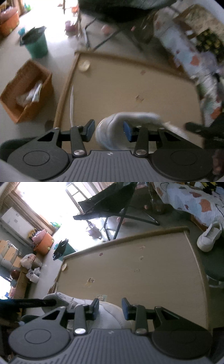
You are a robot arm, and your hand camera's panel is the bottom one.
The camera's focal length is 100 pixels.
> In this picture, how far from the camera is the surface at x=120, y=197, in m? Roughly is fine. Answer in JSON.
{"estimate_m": 0.61}
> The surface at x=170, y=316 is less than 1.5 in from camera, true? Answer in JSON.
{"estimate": false}
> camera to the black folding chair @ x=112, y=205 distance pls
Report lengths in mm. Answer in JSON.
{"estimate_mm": 665}
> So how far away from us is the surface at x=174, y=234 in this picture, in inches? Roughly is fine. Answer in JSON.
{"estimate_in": 9}
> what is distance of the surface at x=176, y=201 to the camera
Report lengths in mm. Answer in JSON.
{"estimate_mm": 524}
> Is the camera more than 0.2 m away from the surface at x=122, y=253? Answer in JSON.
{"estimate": true}
